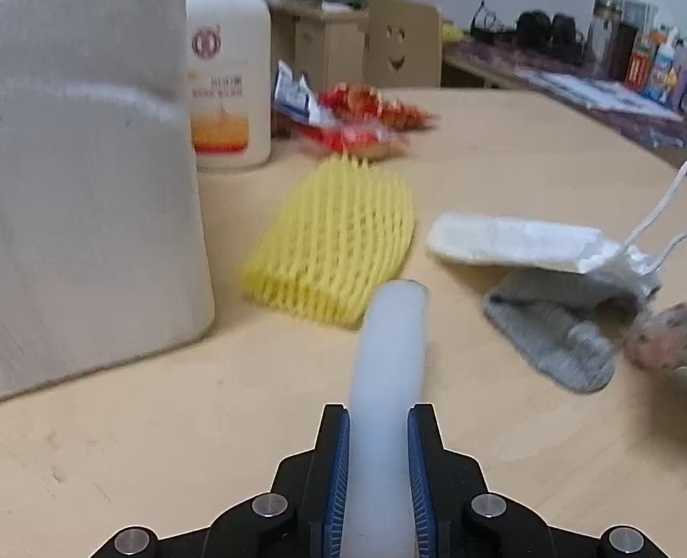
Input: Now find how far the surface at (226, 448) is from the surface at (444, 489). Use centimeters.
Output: About 9.9 cm apart.
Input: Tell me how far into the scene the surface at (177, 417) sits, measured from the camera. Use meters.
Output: Close to 0.166 m.
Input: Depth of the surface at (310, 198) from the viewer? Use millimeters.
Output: Its depth is about 244 mm.
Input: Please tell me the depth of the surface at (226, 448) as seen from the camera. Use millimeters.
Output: Roughly 158 mm.
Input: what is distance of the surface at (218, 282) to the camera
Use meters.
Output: The depth is 0.234 m.
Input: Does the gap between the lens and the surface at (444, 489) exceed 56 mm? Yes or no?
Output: Yes.
